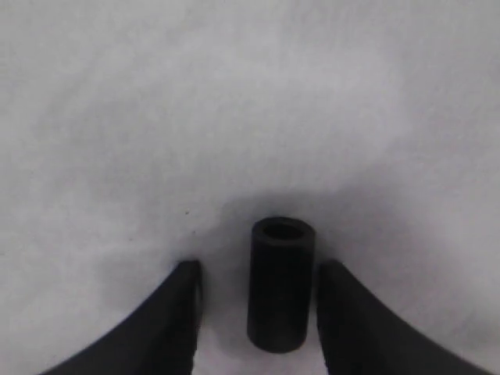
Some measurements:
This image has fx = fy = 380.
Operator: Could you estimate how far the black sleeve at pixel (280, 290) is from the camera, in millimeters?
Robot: 106 mm
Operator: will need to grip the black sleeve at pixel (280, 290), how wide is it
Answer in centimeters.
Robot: 1.8 cm
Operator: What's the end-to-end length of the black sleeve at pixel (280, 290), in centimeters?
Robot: 3.9 cm
